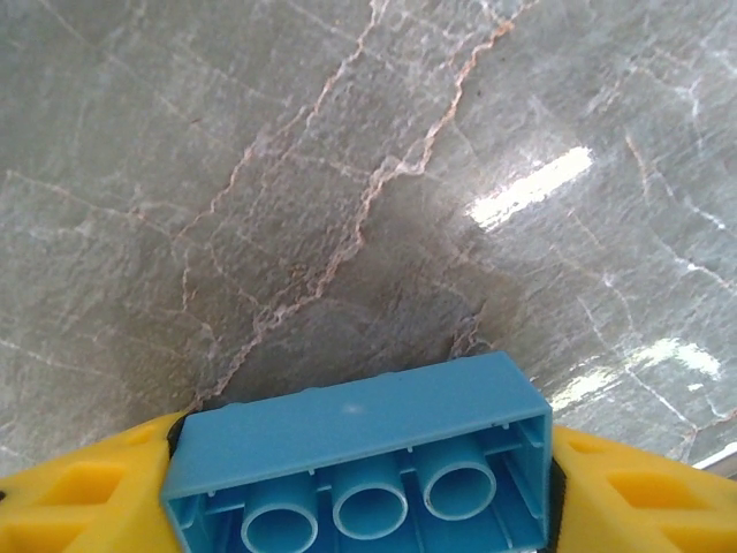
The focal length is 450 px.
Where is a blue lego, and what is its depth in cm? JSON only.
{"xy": [426, 460], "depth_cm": 7.9}
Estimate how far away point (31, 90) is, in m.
0.068
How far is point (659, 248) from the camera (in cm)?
9.1
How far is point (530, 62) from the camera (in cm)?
7.5
